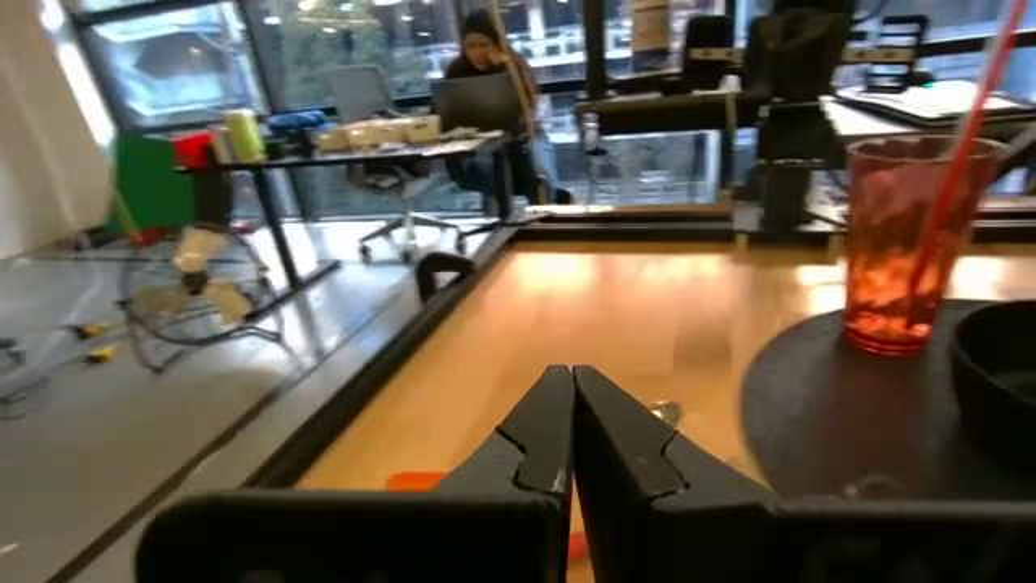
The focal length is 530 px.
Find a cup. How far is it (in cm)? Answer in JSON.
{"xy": [897, 164], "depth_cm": 37.2}
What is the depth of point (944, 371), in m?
0.397
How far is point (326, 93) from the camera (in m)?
3.591
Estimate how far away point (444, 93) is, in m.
2.373
